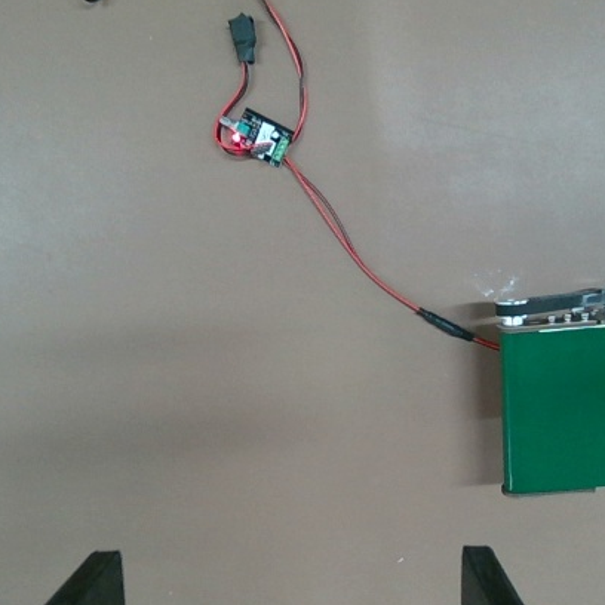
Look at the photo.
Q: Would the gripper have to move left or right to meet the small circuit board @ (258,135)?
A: left
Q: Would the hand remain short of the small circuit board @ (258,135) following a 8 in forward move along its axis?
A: yes
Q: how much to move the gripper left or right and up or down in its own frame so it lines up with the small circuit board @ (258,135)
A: left: 2.2 in, then up: 8.6 in
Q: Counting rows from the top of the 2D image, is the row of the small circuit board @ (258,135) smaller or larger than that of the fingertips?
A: smaller
